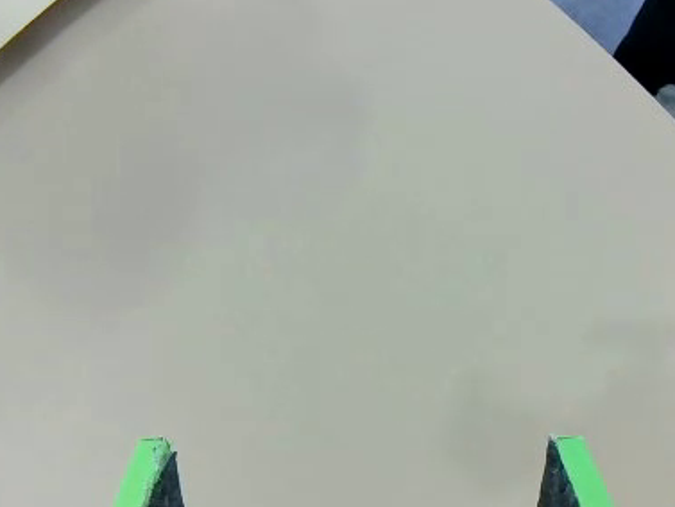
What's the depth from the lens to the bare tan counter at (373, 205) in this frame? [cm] 43.9 cm
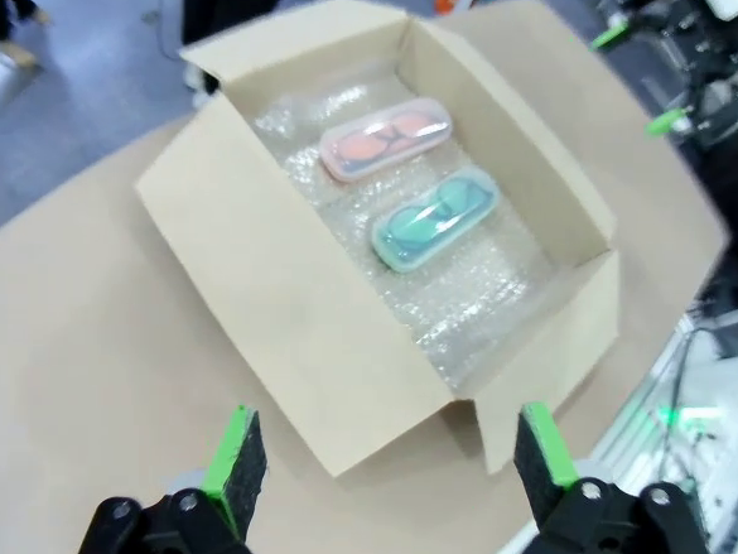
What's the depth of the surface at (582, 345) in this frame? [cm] 43.7 cm
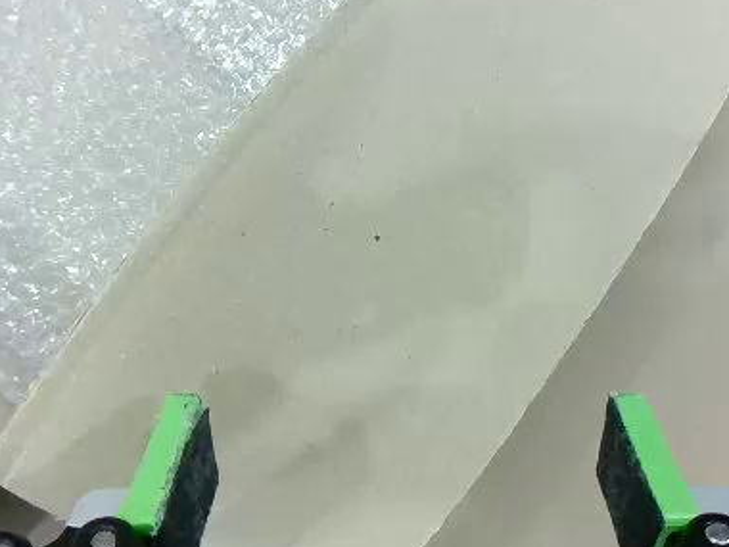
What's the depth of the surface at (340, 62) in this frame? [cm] 15.1 cm
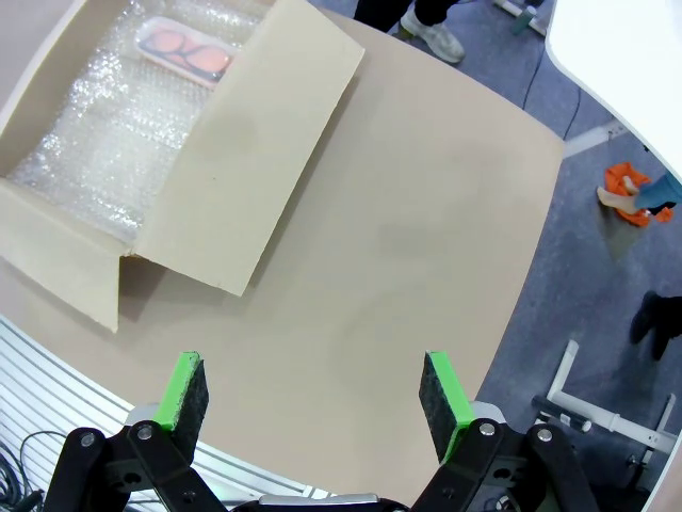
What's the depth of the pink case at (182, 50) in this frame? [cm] 41.3 cm
